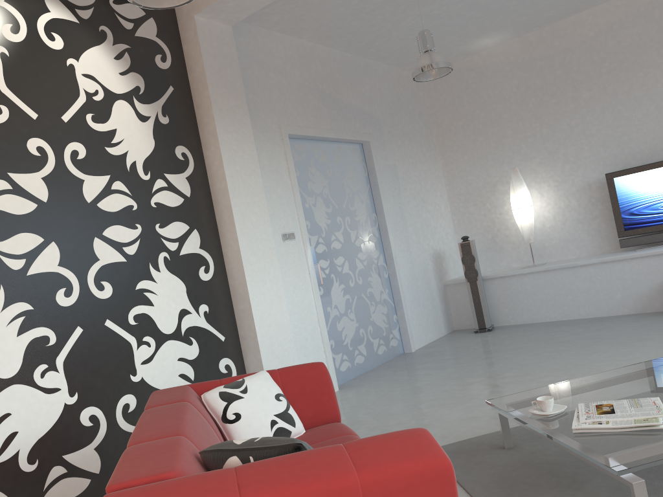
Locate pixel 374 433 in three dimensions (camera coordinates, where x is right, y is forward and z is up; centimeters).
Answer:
(29, 389, -126)

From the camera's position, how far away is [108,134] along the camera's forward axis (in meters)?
3.94

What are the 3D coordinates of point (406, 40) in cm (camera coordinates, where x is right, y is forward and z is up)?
(86, 654, 237)

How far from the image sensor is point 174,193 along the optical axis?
14.1ft

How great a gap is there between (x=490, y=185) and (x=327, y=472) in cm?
664

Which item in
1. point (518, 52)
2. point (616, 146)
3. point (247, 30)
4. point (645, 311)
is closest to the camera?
point (247, 30)

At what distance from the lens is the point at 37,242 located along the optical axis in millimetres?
3437

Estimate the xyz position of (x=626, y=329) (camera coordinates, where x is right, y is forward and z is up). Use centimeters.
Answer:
(284, 553, -78)

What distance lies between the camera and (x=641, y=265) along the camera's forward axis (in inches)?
241

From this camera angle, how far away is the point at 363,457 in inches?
61.2

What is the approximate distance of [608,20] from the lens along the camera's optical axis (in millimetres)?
6603

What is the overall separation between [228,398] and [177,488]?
1277 mm

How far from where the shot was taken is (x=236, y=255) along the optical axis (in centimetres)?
449

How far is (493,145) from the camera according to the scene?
24.8 ft

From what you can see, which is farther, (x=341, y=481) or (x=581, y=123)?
(x=581, y=123)

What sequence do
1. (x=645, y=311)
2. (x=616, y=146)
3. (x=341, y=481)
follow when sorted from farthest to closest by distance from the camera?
(x=616, y=146) > (x=645, y=311) > (x=341, y=481)

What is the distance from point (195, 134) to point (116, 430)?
7.48 feet

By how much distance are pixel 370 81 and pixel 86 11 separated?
143 inches

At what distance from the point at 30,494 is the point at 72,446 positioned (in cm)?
32

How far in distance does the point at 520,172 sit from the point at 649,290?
7.01ft

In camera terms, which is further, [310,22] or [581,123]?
[581,123]

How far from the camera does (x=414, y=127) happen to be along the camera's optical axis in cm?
758

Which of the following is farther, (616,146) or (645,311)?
(616,146)
